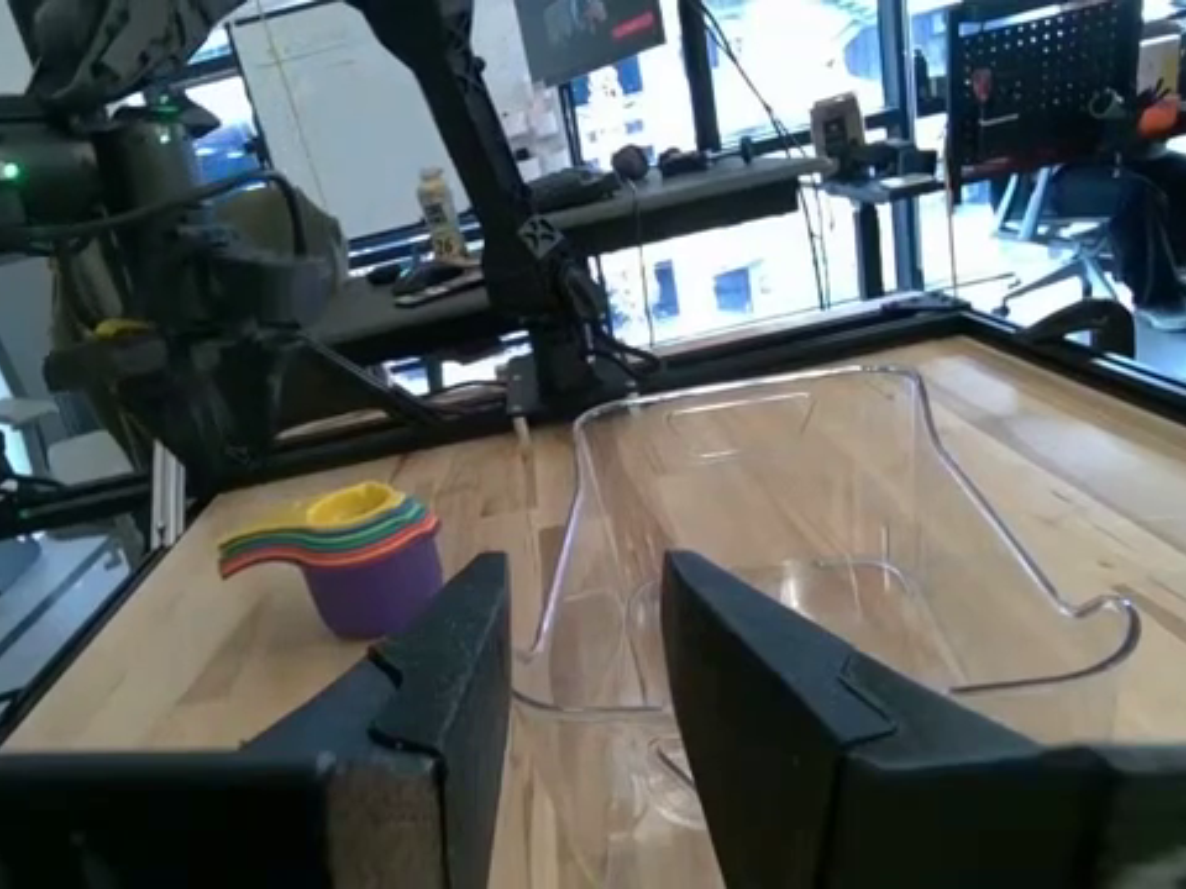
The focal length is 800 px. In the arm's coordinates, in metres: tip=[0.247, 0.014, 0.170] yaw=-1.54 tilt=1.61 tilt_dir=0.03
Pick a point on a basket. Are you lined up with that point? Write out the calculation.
Basket: pixel (826, 544)
Going straight down, the gripper lands: below the picture
Gap right in the picture ≈ 0.130 m
Gap up in the picture ≈ 0.321 m
Picture right, in the arm's axes = (cos(yaw), sin(yaw)) = (cos(-1.54), sin(-1.54)) = (0.031, -1.000)
Picture up, in the arm's axes = (-sin(yaw), cos(yaw)) = (1.000, 0.031)
Move = gap right × picture right + gap up × picture up = 0.130 × (0.031, -1.000) + 0.321 × (1.000, 0.031) = (0.325, -0.120) m
Target = tip + move = (0.247, 0.014) + (0.325, -0.120) = (0.572, -0.106) m
Length of the move = √(0.325² + (-0.120)²) = 0.346 m
Lined up (within 0.02 m)? 0.346 ≥ 0.02, so no
